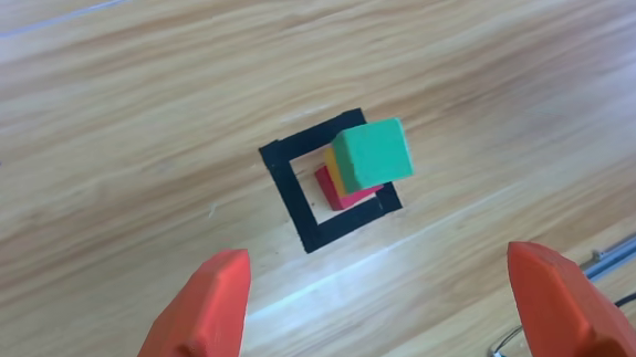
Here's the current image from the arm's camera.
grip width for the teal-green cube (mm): 51
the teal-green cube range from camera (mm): 303
